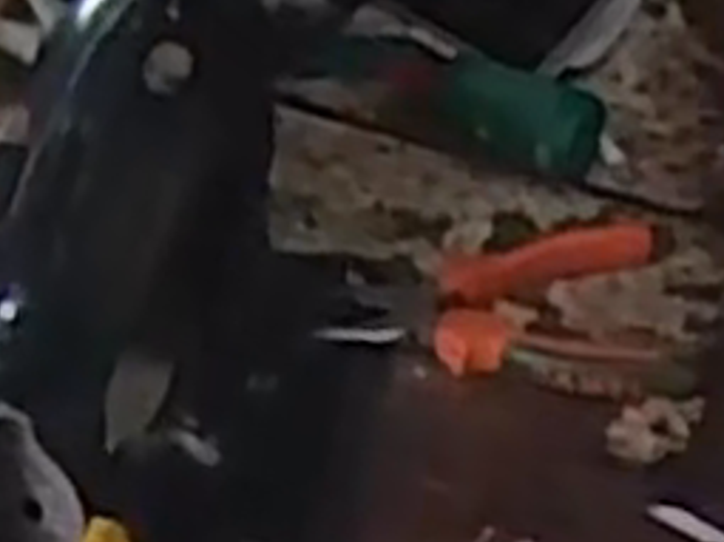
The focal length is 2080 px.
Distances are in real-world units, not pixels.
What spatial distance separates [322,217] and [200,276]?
0.108 m

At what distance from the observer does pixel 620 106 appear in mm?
974

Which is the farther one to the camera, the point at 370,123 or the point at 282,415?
the point at 370,123

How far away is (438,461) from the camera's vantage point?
831 mm

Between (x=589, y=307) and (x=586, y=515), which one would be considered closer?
(x=586, y=515)

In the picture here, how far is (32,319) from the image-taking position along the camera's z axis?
0.631 m

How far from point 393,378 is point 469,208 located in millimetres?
112

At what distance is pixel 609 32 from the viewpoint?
1.011 m

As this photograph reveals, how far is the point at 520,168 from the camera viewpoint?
0.934 meters

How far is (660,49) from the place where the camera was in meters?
1.019

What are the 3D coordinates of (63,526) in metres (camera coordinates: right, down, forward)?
(-0.089, 0.076, 0.623)

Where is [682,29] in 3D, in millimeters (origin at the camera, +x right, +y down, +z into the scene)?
(160, -120, 1041)

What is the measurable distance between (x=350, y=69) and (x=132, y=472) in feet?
0.892

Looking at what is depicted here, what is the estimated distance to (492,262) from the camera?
88.6 cm

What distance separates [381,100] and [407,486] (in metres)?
0.222

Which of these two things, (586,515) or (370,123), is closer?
(586,515)

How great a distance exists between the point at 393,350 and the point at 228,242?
82mm

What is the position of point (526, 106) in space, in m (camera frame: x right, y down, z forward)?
(0.074, -0.074, 0.936)

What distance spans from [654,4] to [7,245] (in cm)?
43.9

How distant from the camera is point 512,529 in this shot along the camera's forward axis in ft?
2.637

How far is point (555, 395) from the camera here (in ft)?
2.788
